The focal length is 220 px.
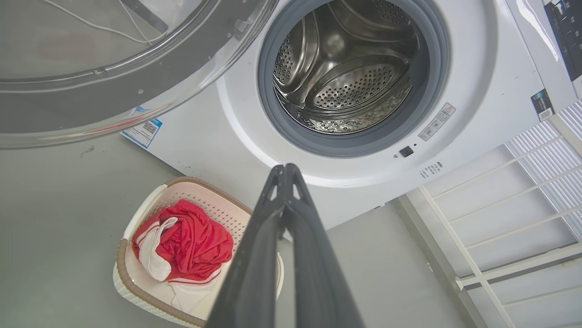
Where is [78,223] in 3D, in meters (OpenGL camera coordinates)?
(-0.419, -0.130, -0.422)

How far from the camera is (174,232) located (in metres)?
0.454

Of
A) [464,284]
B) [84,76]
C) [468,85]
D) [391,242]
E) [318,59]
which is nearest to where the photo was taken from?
[84,76]

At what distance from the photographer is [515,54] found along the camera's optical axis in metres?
0.341

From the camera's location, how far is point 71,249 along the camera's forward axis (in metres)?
0.394

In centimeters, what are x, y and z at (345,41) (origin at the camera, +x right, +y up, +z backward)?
(17.7, 37.4, -71.1)

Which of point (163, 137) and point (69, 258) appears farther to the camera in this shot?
point (163, 137)

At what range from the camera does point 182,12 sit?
238mm

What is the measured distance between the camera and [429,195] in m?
1.761

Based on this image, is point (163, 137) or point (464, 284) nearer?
point (163, 137)

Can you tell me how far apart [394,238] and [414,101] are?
1187 mm

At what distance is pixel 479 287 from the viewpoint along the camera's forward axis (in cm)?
157.9

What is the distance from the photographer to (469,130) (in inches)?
16.76

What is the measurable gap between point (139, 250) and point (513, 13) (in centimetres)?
75.7

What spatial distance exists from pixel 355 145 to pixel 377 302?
78.7 cm

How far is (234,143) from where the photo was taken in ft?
1.686

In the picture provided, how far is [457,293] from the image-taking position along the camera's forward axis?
153.3 cm

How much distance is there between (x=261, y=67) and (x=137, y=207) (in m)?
0.422

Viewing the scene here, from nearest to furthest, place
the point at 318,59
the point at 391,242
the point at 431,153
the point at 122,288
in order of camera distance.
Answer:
the point at 122,288
the point at 431,153
the point at 318,59
the point at 391,242

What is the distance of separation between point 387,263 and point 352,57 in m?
1.028

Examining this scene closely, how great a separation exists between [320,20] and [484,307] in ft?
7.193

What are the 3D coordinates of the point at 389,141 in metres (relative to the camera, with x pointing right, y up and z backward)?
(0.218, 0.035, -0.489)

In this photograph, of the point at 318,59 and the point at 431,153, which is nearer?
the point at 431,153
